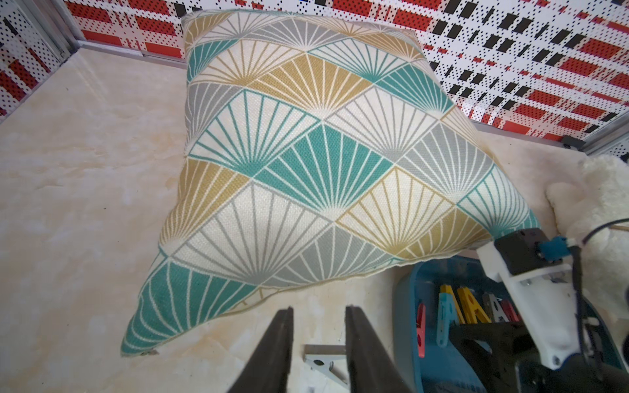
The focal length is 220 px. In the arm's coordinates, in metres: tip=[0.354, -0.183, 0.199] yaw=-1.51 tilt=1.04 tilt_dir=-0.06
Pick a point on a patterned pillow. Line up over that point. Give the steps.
Patterned pillow: pixel (341, 176)
Going straight down, the gripper lands at: (284, 333)
Error right in the picture: about 0.029 m
Error up in the picture: about 0.102 m
Picture right, in the arm's axes = (cos(yaw), sin(yaw)) = (cos(-1.51), sin(-1.51)) = (0.061, -0.998)
Picture up, in the arm's axes = (-sin(yaw), cos(yaw)) = (0.998, 0.061)
Move = error right * picture right + error up * picture up = 0.029 * (0.061, -0.998) + 0.102 * (0.998, 0.061) = (0.104, -0.023) m
New position = tip + move = (0.354, -0.183) + (0.104, -0.023) = (0.458, -0.206) m
Length of the move = sqrt(0.104^2 + (-0.023)^2) = 0.107 m
Already lined up (within 0.02 m)? 0.107 >= 0.02, so no
